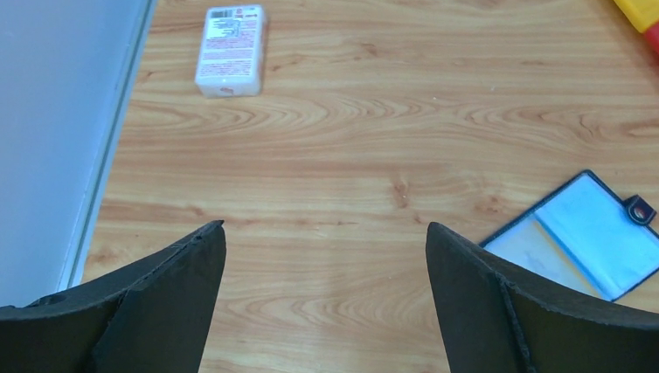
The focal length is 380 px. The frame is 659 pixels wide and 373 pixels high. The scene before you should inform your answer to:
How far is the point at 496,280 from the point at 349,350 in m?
0.280

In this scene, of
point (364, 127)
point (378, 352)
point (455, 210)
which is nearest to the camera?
point (378, 352)

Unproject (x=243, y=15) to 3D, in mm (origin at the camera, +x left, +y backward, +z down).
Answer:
(102, -444, -203)

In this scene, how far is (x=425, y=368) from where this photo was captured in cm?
32.7

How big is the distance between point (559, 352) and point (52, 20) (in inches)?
20.35

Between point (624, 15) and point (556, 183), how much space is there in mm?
233

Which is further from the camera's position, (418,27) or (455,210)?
(418,27)

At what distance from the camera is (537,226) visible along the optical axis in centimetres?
34.6

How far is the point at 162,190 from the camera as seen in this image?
16.06 inches

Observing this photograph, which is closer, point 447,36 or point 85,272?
point 85,272

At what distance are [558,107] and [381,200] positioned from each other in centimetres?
21.5

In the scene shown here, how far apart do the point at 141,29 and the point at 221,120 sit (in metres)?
0.211

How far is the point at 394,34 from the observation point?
0.449 m

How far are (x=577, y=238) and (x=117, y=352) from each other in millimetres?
377

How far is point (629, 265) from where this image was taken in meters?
0.325

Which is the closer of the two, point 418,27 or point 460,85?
point 460,85

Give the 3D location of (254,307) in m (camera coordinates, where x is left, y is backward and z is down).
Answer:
(0.071, -0.358, 0.114)

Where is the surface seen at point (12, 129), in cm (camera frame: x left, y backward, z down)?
(30.4, -35.7, -5.5)

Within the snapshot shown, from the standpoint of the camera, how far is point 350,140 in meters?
0.408

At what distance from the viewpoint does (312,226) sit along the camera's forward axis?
0.379 metres

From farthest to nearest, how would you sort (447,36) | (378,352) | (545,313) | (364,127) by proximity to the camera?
(447,36) > (364,127) > (378,352) > (545,313)

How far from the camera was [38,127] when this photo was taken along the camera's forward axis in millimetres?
384

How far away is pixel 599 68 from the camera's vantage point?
1.344 feet
